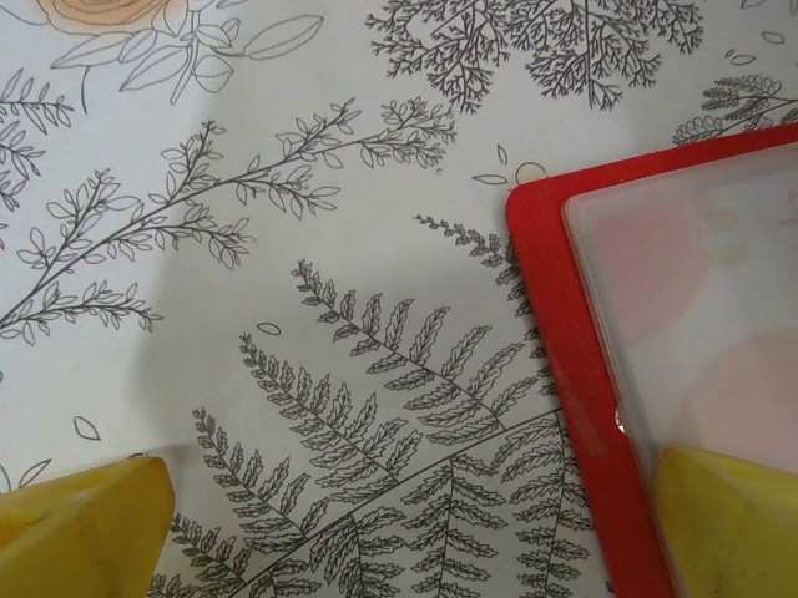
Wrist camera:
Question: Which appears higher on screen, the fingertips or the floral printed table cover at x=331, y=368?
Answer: The floral printed table cover at x=331, y=368

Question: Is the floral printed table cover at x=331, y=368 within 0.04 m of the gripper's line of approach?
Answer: Yep

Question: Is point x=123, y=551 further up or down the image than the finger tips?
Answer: Down

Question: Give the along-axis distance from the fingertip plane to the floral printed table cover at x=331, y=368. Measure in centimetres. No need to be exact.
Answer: 2

